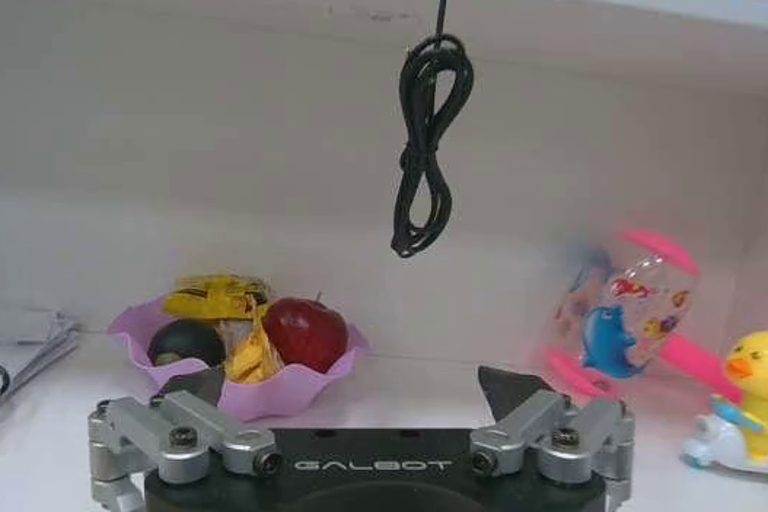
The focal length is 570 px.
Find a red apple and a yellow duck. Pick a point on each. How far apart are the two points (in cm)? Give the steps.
Red apple: at (305, 330), depth: about 47.3 cm
Yellow duck: at (761, 363), depth: about 43.2 cm
Difference across the image: about 35.1 cm
Depth difference = 47.3 - 43.2 = 4.1 cm
Total distance = sqrt(difference across the image^2 + depth difference^2) = sqrt(35.1^2 + 4.1^2) = 35.3 cm
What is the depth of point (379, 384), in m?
0.549
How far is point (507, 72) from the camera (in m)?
0.584
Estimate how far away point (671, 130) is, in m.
0.608
